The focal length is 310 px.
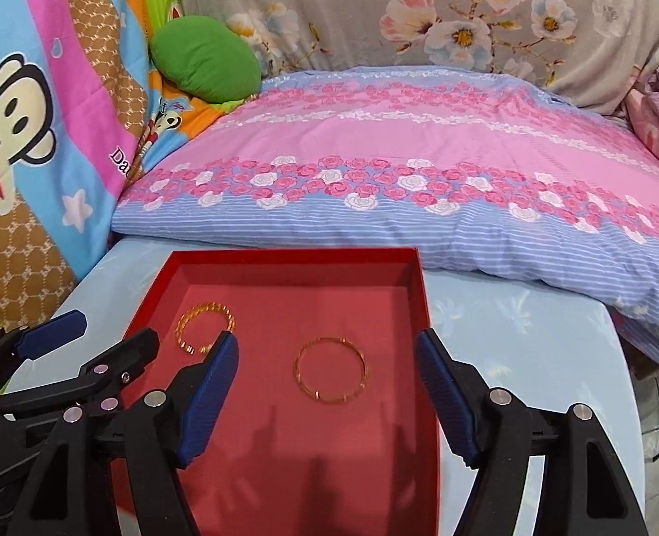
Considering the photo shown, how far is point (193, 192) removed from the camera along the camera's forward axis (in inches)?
15.70

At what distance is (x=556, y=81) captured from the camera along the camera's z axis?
657mm

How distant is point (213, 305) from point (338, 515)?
0.219m

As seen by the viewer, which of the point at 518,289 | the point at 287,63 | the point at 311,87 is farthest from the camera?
the point at 287,63

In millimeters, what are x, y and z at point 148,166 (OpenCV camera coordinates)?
(-339, -188, 487)

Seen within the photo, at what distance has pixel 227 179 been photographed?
40.9cm

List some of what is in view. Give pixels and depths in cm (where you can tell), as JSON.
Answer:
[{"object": "thin closed gold bangle", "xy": [331, 375]}, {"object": "small green cushion", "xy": [205, 57], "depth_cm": 61.0}]

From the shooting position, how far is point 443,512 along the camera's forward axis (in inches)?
5.66

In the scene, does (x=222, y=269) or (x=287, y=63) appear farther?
(x=287, y=63)

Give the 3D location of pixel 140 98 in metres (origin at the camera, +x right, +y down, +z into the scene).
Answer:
(-0.378, -0.336, 0.465)

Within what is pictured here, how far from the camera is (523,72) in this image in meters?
0.701

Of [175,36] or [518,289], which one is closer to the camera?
[518,289]

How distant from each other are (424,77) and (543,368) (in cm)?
85.1

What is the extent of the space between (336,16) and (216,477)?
3.516ft

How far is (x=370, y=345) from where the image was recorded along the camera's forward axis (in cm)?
24.6

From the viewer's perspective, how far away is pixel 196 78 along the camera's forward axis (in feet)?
2.014

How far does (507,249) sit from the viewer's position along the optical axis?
26.3cm

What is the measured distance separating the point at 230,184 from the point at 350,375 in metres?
0.300
